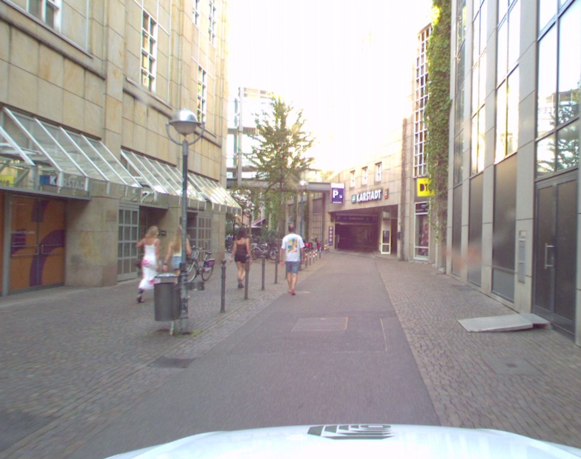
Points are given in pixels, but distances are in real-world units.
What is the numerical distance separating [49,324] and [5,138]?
4.18 meters

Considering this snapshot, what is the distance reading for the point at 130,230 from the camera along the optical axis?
1624 centimetres

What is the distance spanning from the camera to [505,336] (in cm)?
715

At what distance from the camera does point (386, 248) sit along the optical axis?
125 ft

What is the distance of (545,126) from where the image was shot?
8.14m

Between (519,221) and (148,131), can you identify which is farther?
(148,131)

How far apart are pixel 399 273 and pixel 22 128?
43.1ft

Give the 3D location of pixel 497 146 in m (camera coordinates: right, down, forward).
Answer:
(4.89, -1.91, 11.50)

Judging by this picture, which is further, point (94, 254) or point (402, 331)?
point (94, 254)

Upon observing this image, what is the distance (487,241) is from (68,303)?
9457 mm

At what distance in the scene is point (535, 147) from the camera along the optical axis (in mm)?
8552

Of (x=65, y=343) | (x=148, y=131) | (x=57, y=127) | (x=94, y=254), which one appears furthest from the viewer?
(x=148, y=131)

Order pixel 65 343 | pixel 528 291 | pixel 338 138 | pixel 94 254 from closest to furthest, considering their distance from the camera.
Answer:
1. pixel 65 343
2. pixel 528 291
3. pixel 94 254
4. pixel 338 138

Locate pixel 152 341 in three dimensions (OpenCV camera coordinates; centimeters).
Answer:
(-196, 161, 769)

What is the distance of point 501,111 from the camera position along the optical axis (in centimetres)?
1107

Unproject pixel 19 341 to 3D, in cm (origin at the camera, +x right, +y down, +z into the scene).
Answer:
(-370, 154, 751)

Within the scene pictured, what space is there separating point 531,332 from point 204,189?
17.2m

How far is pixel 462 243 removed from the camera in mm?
15285

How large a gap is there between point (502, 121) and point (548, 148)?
2893 mm

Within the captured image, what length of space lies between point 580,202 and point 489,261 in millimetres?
5377

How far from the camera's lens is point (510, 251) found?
1007 cm

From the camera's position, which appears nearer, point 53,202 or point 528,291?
point 528,291

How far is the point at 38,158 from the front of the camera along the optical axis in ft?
37.1
